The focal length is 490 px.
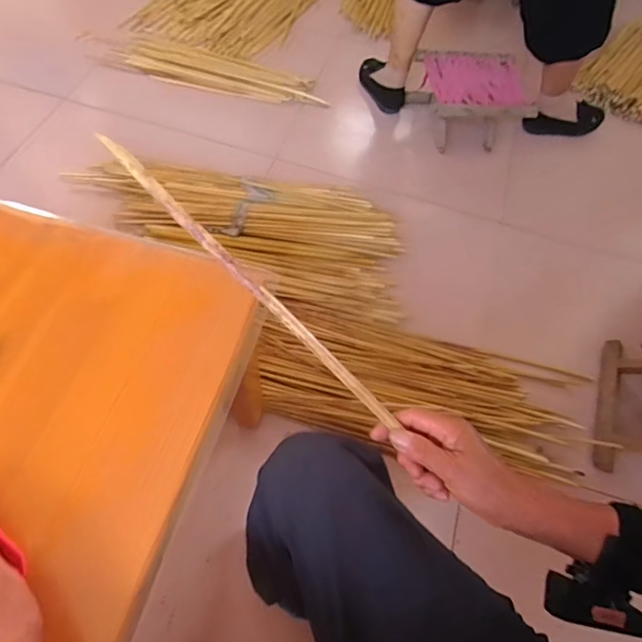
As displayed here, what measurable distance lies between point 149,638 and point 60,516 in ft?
1.396

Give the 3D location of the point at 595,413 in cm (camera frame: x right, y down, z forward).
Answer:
(50.5, 16.9, 90.2)

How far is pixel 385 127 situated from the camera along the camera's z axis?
1.331 m

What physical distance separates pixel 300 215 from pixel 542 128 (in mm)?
695

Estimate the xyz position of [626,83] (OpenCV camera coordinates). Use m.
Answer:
(0.823, -0.641, 1.300)

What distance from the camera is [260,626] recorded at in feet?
2.494

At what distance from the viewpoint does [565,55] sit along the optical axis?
1.091 metres

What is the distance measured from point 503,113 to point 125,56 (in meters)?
0.986

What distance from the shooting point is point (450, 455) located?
39.0 cm

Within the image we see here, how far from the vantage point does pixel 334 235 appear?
1.092 m

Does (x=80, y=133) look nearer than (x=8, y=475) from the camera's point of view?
No

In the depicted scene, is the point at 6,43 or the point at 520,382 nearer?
the point at 520,382

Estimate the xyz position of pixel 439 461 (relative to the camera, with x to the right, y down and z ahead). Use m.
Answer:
(0.093, 0.110, 0.389)

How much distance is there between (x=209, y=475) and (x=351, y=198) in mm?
664

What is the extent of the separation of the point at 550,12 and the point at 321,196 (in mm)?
595

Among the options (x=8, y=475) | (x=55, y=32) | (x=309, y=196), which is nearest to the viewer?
(x=8, y=475)

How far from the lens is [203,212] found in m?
1.067

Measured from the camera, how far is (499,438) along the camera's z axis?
0.891 metres

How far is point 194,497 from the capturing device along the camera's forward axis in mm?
829

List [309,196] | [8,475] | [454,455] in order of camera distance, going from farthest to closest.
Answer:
[309,196] > [8,475] > [454,455]

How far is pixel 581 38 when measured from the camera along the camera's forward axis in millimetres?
1008

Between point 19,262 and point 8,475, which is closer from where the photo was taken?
point 8,475

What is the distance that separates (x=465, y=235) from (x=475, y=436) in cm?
95.0
